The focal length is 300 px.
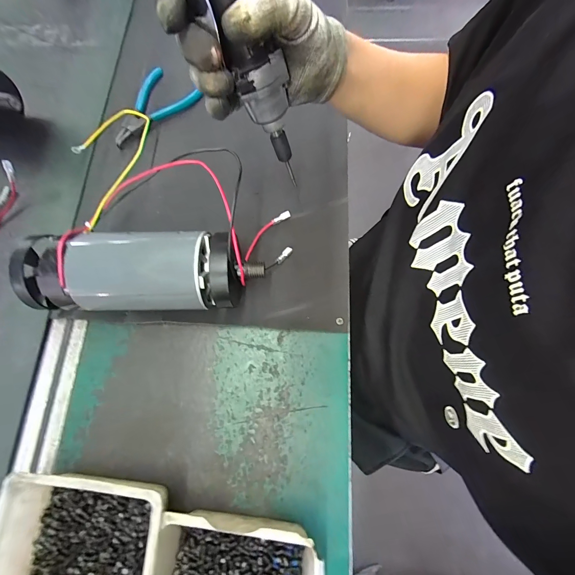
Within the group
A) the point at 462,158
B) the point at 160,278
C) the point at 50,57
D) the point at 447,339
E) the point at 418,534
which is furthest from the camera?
the point at 418,534

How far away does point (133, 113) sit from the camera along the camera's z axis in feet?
1.332

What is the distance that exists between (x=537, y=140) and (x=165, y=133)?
0.405m

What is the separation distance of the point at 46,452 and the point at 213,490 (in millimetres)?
179

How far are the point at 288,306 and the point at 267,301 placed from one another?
24 millimetres

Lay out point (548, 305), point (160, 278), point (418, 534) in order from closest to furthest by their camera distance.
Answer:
point (548, 305) < point (160, 278) < point (418, 534)

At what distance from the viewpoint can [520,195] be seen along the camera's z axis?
0.184 m

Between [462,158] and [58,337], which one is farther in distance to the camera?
[58,337]

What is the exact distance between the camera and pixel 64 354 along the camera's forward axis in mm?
339

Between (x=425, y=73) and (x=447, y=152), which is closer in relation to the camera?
(x=447, y=152)

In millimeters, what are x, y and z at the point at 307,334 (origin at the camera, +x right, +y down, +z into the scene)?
(22, 53, 338)

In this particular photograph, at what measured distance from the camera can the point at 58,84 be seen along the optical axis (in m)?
0.471

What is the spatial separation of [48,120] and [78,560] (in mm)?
569

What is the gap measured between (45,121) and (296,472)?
59.8cm

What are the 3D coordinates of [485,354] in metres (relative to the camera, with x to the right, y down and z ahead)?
(0.134, 0.045, 0.203)

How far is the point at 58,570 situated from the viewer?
272 mm

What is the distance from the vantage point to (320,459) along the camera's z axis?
30.4cm

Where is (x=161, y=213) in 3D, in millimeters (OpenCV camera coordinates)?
(-162, -95, 387)

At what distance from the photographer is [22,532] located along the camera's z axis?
0.265m

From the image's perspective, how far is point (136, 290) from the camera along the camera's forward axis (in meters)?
0.300

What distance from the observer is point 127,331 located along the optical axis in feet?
1.119

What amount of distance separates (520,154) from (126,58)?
526 millimetres

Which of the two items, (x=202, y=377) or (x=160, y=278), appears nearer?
(x=160, y=278)
